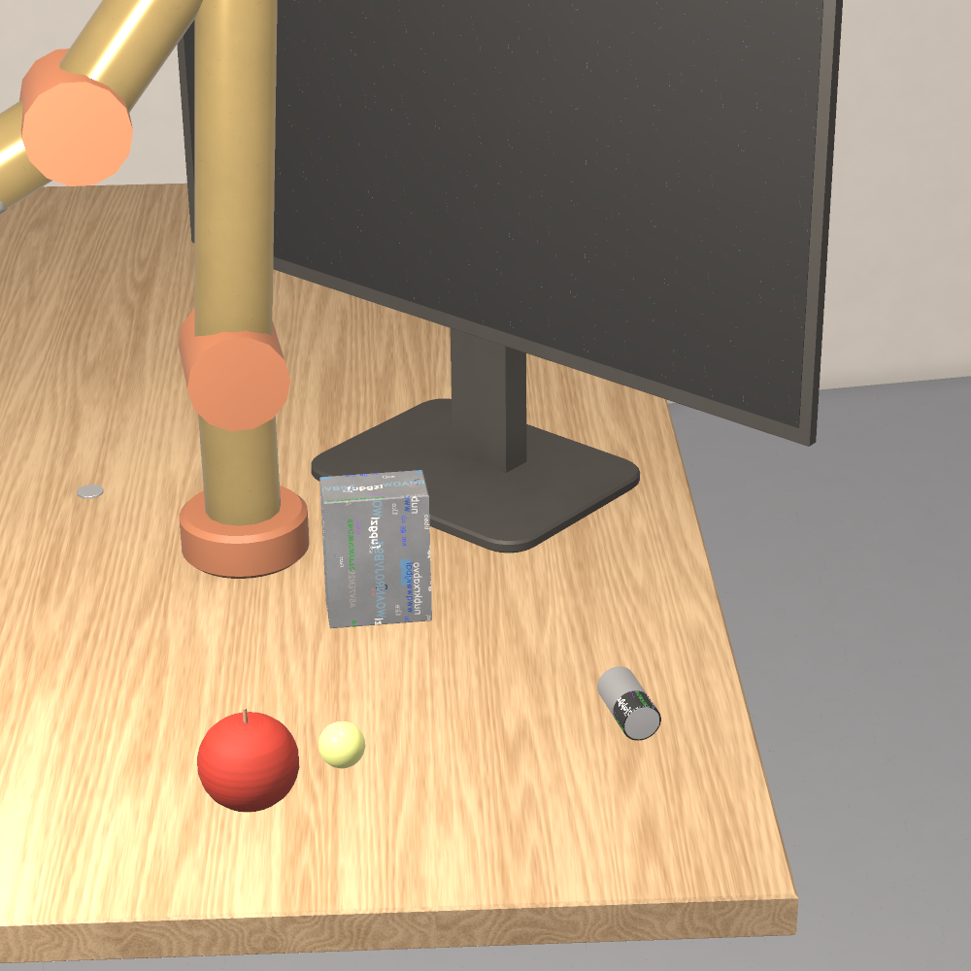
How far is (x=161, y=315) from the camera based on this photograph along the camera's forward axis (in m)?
2.090

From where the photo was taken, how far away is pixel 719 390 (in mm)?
1594

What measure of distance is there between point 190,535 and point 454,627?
8.27 inches

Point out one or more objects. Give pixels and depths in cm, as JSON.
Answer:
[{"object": "box", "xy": [376, 549], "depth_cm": 156.8}, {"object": "coin", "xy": [89, 491], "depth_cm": 177.6}]

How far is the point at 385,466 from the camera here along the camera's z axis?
1.791 meters

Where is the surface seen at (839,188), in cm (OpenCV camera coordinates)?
(61.5, -51.5, 399.5)

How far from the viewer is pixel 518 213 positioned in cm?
165.8

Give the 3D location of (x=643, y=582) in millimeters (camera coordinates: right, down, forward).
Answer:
(113, 69, 1646)

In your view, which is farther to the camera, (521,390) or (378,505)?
(521,390)

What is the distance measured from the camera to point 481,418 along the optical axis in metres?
1.775

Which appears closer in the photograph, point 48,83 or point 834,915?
point 48,83

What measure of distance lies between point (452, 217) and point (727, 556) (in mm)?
1983

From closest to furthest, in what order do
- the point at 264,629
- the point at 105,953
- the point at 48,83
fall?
the point at 105,953 → the point at 48,83 → the point at 264,629

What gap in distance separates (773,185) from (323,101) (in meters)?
0.409

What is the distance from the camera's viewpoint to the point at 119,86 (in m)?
1.497

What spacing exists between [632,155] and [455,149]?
163mm

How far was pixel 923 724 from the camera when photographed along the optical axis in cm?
318.8

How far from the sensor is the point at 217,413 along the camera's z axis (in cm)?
159.8
